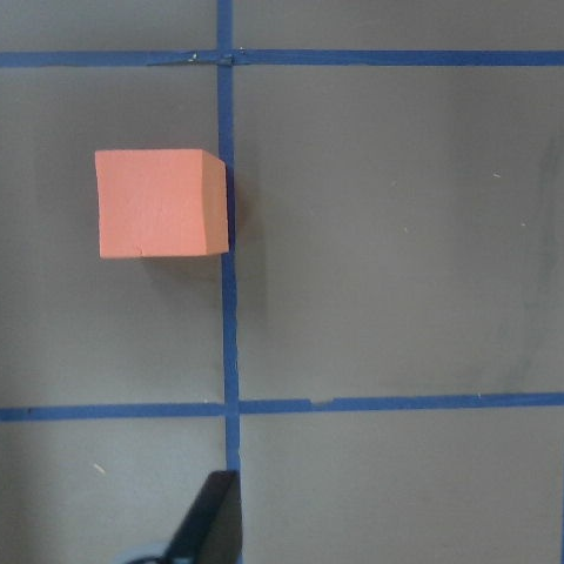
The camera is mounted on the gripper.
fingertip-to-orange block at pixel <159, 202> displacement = Left 12.7 centimeters / up 8.8 centimeters / forward 15.4 centimeters.
